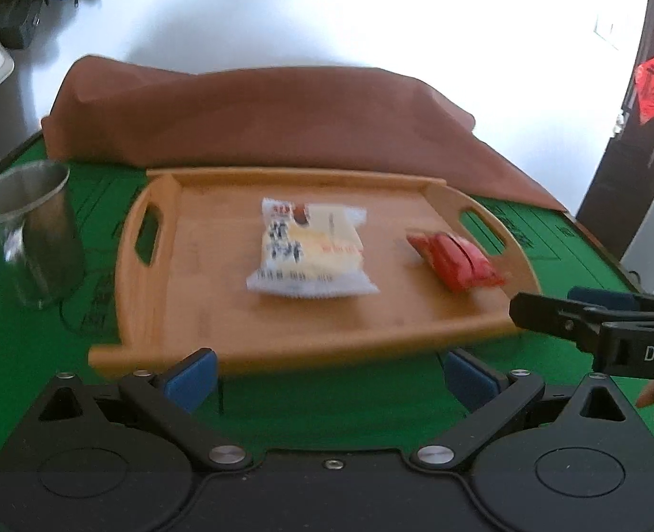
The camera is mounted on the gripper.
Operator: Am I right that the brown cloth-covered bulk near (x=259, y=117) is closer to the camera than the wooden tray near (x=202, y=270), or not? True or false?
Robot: False
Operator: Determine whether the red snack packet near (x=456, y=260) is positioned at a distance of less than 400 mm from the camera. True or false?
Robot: True
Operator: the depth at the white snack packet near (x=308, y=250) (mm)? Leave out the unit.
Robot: 268
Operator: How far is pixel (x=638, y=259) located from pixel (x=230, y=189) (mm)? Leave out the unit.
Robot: 2508
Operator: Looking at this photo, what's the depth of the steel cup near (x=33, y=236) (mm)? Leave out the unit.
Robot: 182
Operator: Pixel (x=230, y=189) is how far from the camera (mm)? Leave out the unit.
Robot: 377
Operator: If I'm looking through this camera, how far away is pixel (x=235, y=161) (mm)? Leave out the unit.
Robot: 426
